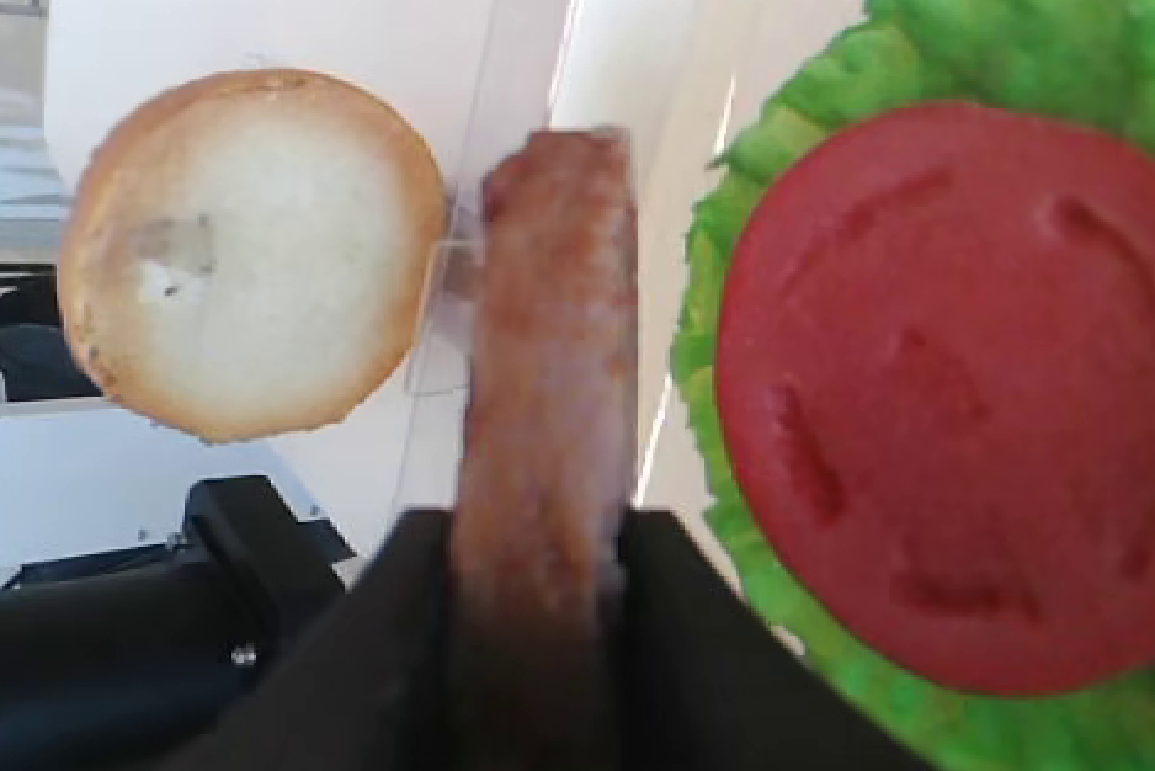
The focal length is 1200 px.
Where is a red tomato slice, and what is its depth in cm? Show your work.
Pixel: (1006, 385)
Endpoints: (908, 110), (1098, 680)
Span in pixels = √((1098 - 908)² + (680 - 110)²) = 601 px
Real span ≈ 8.0 cm
Depth = focal length · real span / span in pixels = 1200 · 8.0 / 601 = 16.0 cm
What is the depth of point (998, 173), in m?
0.161
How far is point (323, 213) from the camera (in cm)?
29.4
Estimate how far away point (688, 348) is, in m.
0.217
